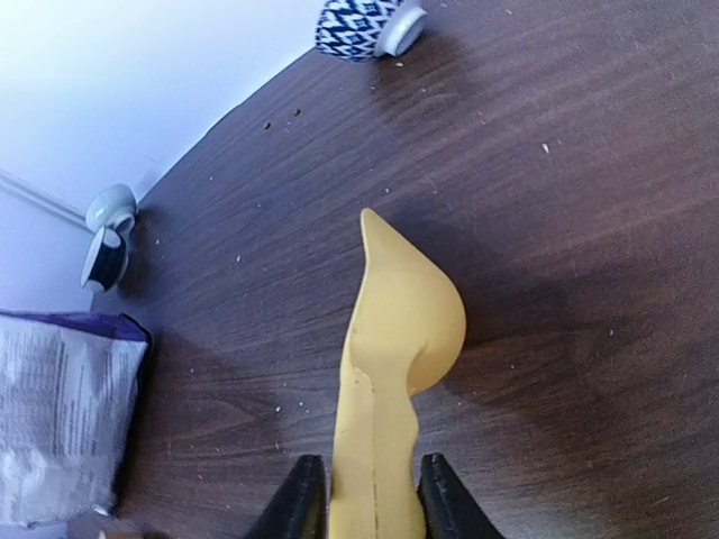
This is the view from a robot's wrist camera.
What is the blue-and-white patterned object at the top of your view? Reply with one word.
Bowl

Please check if the fingers are aligned to the scoop at (399, 320) within 0.8 cm. Return a boolean.
false

Suppose you drive the end effector forward by 2 cm. Would you still come up short of the scoop at (399, 320)? Return a boolean.
true

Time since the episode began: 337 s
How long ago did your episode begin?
337 s

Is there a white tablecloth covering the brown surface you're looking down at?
No, it's bare.

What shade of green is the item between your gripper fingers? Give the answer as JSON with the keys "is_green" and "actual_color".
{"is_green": false, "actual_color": "yellow"}

